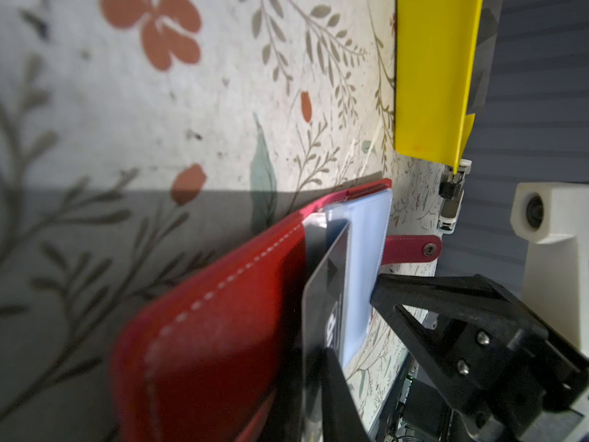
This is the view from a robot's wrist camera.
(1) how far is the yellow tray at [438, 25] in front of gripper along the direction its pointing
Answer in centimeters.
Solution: 8.7 cm
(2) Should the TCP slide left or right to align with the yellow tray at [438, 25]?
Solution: right
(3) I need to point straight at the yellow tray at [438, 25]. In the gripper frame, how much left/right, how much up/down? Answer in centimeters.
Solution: 6.3 cm to the right; 11.4 cm up
